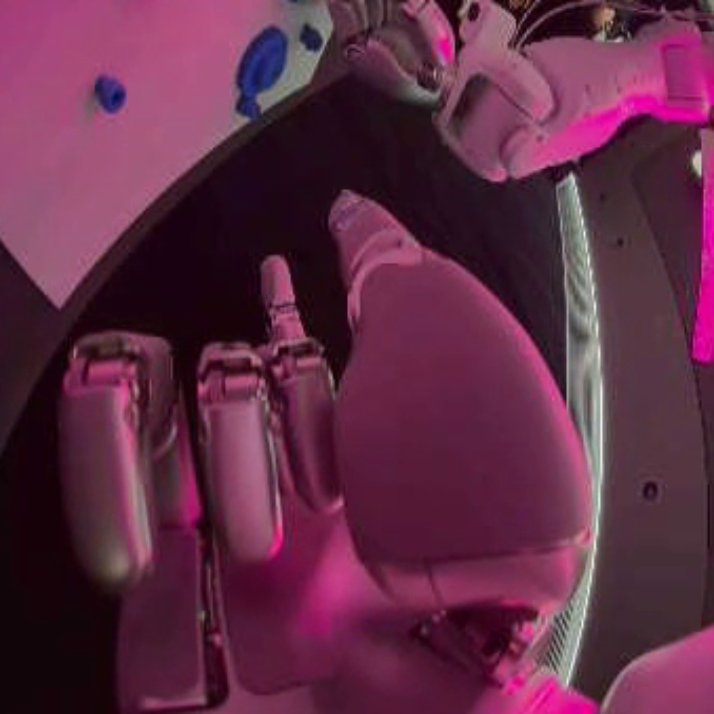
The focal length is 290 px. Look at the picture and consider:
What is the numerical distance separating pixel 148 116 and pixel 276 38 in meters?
0.130

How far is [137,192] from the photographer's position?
0.181 metres

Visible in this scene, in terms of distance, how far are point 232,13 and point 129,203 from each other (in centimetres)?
14.8

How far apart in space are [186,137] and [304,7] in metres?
0.157

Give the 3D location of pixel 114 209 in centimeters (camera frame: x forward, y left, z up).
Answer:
(16.5, 19.5, 8.8)

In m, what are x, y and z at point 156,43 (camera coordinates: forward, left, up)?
(0.097, 0.117, 0.140)

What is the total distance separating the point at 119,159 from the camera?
13.5 centimetres

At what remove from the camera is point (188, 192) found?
276 millimetres

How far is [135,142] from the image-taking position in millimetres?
141

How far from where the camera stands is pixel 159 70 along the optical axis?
0.376 feet

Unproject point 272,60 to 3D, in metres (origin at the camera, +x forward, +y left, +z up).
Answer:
(0.196, 0.079, 0.217)

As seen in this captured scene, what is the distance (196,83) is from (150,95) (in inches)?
1.85

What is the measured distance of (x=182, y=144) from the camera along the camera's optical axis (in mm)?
195

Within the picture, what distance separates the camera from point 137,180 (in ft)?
0.561

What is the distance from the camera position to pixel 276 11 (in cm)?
16.6

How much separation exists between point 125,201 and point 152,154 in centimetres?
3.9

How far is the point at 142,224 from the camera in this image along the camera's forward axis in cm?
23.3
